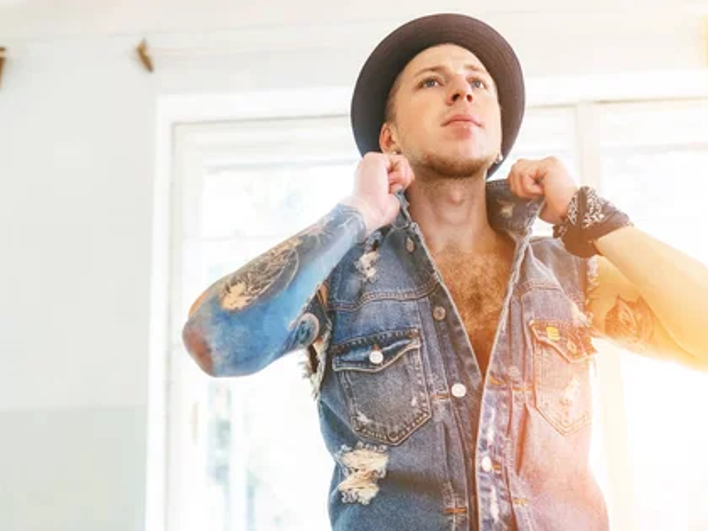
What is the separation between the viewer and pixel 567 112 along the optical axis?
273 cm

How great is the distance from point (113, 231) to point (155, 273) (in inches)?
8.0

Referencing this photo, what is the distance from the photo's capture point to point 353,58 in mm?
2597

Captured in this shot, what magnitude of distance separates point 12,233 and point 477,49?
173cm

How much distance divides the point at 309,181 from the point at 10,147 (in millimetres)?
1069

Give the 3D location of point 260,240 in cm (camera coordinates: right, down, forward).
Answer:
(-35, -9, 266)

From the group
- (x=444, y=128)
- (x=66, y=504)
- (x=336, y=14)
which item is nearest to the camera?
(x=444, y=128)

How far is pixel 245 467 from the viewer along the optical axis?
2.48m

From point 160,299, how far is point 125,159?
508 mm

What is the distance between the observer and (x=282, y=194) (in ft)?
8.92

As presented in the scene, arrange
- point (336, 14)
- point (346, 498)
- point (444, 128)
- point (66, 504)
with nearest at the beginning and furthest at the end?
point (346, 498), point (444, 128), point (66, 504), point (336, 14)

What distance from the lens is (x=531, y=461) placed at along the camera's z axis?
1140 mm

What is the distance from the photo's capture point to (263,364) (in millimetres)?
1116

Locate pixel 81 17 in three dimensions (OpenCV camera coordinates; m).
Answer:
(-1.01, -0.92, 2.67)

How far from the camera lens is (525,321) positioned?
49.3 inches

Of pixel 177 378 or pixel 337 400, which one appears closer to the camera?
pixel 337 400

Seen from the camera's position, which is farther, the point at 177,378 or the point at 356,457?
the point at 177,378

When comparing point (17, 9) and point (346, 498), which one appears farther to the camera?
point (17, 9)

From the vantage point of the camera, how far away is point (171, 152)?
2.74 metres

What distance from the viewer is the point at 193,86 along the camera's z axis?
261 cm

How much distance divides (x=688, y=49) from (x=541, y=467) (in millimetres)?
1980

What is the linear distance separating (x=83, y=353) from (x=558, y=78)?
1.88m

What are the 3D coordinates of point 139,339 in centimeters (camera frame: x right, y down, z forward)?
(-71, 25, 235)
